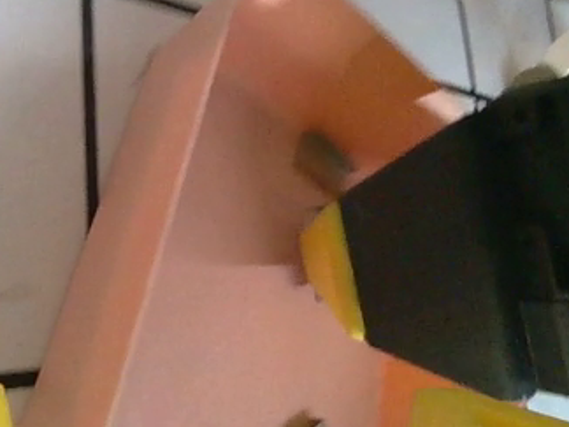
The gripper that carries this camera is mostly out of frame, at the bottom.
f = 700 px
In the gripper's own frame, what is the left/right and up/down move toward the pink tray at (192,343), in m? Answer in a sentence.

The gripper should go 0.003 m left and 0.047 m down.

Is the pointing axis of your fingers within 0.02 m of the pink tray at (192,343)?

no

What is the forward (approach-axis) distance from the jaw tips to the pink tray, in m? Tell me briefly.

0.071 m along the approach axis.

